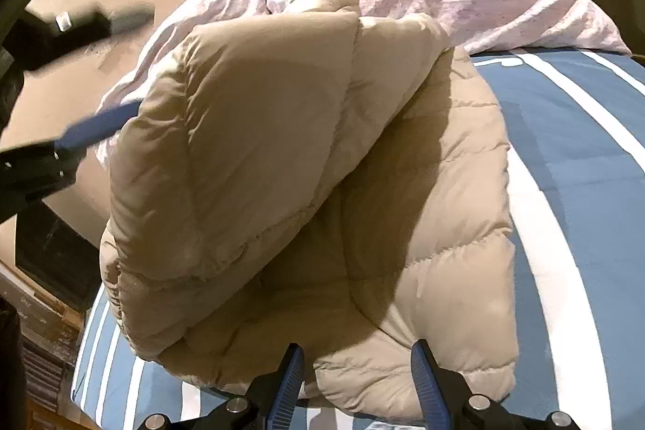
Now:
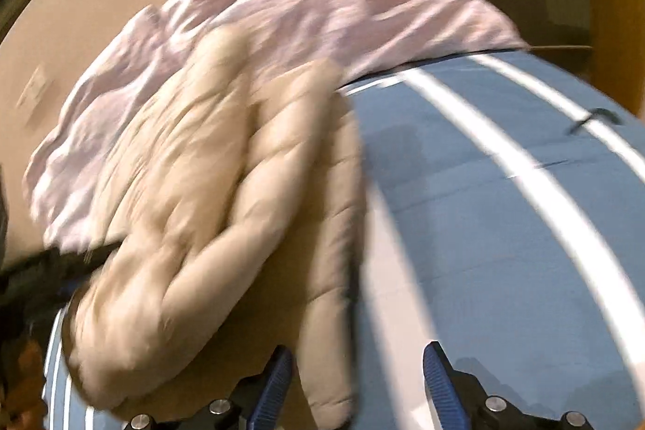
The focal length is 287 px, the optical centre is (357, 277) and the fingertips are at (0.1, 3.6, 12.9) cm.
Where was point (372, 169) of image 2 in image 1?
[511, 139]
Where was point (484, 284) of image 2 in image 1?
[631, 277]
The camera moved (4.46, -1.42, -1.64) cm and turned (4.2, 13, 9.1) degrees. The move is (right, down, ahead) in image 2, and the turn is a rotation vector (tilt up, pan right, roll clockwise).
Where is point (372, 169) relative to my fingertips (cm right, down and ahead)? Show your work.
In image 1: (511, 139)
Lens distortion: too large to triangulate
Depth by eye ≈ 21.9 cm
Right of the camera ≈ 1.2 cm
Down from the camera ≈ -8.7 cm
Offset = (right, down, depth) - fingertips = (1.2, -8.7, 21.9) - (0.1, 3.6, 12.9) = (1.1, -12.3, 9.0) cm
Would closing now pinch that exact spot? no
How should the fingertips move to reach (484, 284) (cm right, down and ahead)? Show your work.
In image 1: (631, 277)
Lens distortion: too large to triangulate
Depth by eye ≈ 13.9 cm
Right of the camera ≈ 6.6 cm
Down from the camera ≈ 0.3 cm
Offset = (right, down, depth) - fingertips = (6.6, 0.3, 13.9) - (0.1, 3.6, 12.9) = (6.5, -3.3, 1.0) cm
Would closing now pinch that exact spot? no
